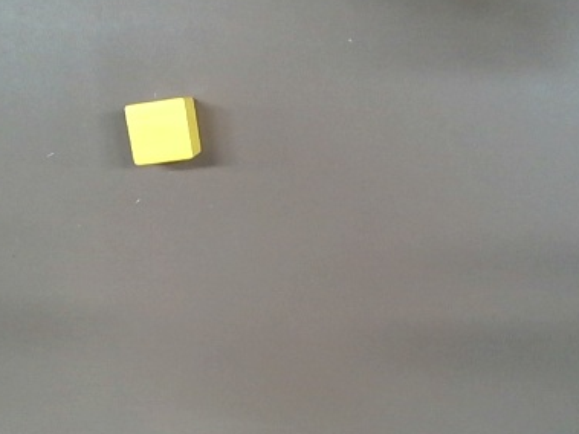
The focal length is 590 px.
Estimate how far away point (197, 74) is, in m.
0.51
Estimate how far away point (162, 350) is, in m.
0.58
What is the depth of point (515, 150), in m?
0.51
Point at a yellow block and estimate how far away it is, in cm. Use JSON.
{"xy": [164, 133], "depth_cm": 47.5}
